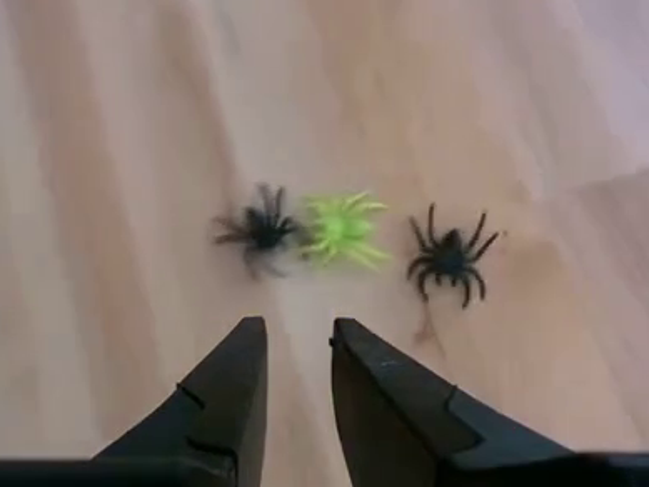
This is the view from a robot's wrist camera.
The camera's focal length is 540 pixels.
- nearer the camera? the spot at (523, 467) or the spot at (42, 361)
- The spot at (523, 467)
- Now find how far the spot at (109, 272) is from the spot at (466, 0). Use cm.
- 16.3cm
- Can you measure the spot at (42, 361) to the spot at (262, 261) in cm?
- 8.4cm
